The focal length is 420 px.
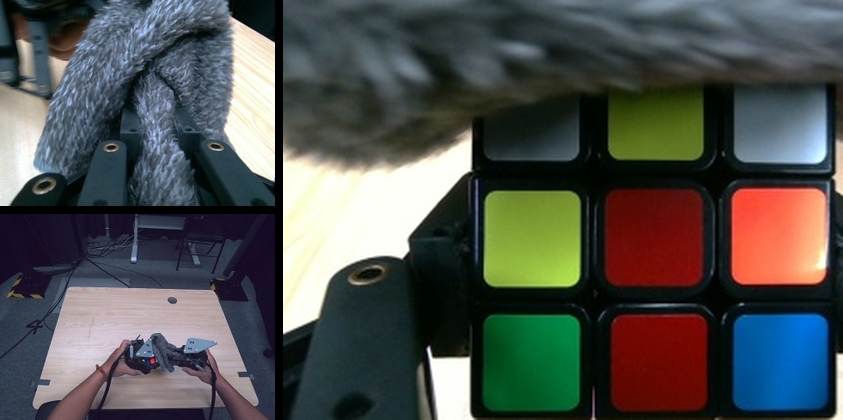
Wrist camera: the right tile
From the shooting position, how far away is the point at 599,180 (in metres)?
0.070

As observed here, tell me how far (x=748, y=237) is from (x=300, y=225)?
0.848ft

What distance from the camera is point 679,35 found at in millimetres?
61

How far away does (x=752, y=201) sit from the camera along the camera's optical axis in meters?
0.067

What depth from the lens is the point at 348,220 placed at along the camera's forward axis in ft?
0.808

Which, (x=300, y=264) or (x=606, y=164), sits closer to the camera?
(x=606, y=164)

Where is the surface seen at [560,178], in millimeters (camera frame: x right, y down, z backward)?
(0, -5, -71)

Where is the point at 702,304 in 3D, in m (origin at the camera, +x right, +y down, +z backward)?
(0.024, 0.016, -0.069)

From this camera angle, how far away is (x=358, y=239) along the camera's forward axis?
0.237 m

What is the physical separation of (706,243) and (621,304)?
0.018m

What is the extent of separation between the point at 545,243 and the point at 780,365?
4.5cm

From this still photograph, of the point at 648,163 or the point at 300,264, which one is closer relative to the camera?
the point at 648,163

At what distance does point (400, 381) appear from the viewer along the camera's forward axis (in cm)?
5.2

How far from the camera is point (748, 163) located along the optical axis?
0.220 ft

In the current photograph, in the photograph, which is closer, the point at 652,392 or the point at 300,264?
the point at 652,392

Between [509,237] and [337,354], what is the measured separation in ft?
0.094

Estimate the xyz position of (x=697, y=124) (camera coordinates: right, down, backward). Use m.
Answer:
(0.022, -0.014, -0.067)

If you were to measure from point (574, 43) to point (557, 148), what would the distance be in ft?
0.056

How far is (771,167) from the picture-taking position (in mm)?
67

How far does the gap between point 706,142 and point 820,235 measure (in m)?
0.025

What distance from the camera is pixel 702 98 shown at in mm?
66
